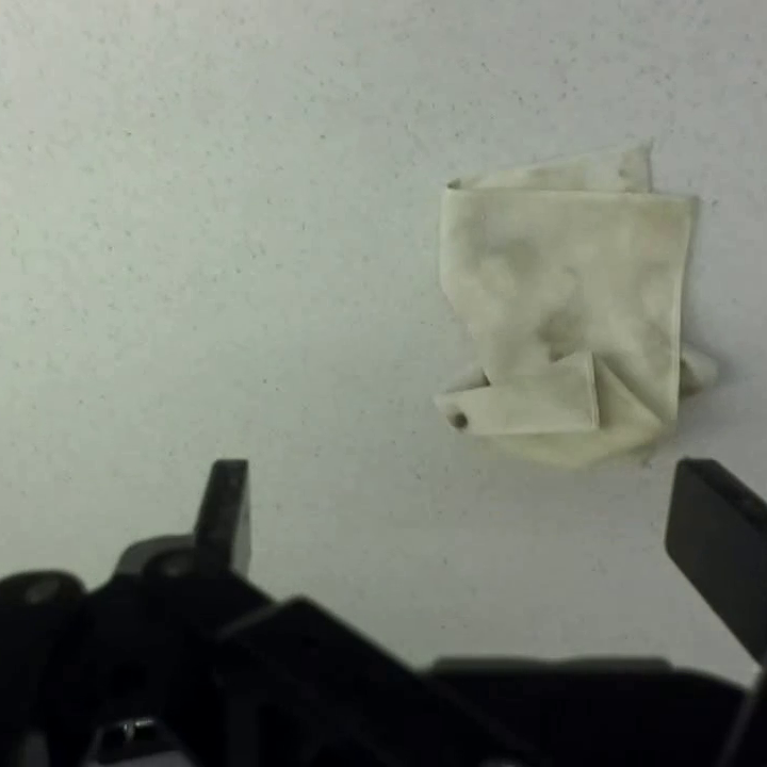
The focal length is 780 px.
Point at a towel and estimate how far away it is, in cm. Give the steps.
Pixel: (561, 277)
Endpoints: (549, 162), (585, 465)
Apparent span = √((585 − 549)² + (465 − 162)²) = 305 px
Actual span ≈ 18.7 cm
Distance from the camera = focal length × actual span ÷ apparent span = 780 × 18.7 ÷ 305 = 47.8 cm
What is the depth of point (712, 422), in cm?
53.7
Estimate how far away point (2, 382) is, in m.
0.57
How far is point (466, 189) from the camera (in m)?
0.48
